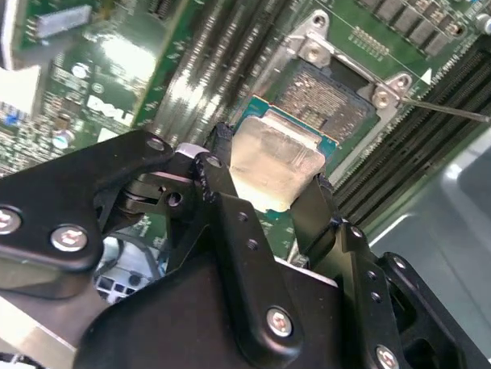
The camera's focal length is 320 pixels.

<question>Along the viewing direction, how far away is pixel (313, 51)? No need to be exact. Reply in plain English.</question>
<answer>That's 6 inches.</answer>
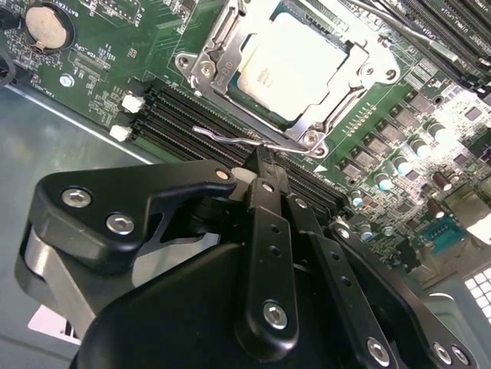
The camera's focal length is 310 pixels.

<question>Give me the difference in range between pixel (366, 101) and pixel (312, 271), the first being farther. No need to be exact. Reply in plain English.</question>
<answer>Pixel (366, 101) is 3 inches farther back.</answer>
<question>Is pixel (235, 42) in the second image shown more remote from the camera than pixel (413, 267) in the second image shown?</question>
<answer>No.</answer>
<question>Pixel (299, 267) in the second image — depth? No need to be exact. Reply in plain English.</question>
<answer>That's 4 inches.</answer>
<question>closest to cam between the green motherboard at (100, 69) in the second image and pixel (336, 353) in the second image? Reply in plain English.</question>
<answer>That's pixel (336, 353) in the second image.</answer>
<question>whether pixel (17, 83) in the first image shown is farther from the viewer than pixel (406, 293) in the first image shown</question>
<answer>Yes.</answer>
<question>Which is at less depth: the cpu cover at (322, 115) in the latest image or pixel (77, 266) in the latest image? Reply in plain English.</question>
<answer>pixel (77, 266) in the latest image</answer>
